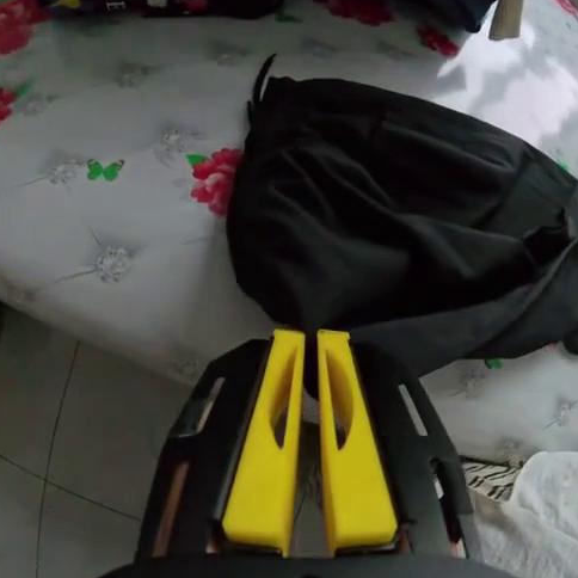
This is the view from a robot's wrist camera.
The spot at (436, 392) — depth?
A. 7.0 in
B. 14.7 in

B. 14.7 in

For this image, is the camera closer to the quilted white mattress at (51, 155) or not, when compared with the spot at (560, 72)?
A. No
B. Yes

B. Yes

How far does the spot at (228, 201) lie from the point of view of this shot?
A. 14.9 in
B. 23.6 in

A. 14.9 in

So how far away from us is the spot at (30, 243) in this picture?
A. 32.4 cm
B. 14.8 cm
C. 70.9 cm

A. 32.4 cm

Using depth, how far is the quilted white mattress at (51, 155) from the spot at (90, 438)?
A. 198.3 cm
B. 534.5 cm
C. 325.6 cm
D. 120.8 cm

D. 120.8 cm

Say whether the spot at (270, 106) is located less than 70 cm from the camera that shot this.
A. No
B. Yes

B. Yes

